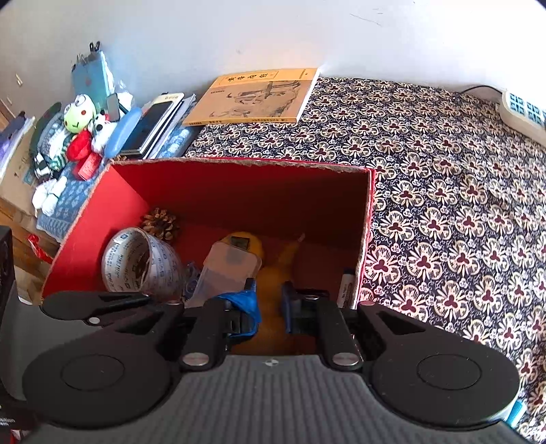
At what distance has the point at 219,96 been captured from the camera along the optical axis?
48.9cm

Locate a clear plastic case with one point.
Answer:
(229, 270)

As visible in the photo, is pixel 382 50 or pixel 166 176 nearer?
pixel 166 176

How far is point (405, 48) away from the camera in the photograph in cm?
33.7

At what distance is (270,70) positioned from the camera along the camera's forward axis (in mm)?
491

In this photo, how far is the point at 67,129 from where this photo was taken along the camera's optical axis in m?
0.578

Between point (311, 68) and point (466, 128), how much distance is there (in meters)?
0.326

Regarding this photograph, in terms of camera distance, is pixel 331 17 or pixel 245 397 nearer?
pixel 245 397

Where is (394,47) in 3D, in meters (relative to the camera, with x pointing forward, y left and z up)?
(0.346, -0.224, 0.322)

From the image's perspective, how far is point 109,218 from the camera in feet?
0.877

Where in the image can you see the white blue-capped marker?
(346, 288)

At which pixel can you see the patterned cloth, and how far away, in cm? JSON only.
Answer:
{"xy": [443, 191], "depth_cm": 26.6}

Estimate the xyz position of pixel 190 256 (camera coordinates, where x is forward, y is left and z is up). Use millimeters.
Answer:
(305, 103, -42)

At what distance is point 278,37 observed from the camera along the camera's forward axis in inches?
16.40

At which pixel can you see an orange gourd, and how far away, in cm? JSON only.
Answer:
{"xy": [273, 273], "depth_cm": 22.7}

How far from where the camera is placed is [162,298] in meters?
0.252

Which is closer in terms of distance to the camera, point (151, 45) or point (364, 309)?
point (364, 309)

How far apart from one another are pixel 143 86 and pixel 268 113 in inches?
19.50

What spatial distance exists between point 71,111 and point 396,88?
0.852m

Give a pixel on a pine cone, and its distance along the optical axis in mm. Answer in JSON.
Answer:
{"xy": [160, 223], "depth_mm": 308}

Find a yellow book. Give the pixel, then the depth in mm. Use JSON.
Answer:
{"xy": [252, 97], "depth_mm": 452}

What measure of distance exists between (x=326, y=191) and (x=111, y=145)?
53.7 centimetres

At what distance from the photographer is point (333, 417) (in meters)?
0.038
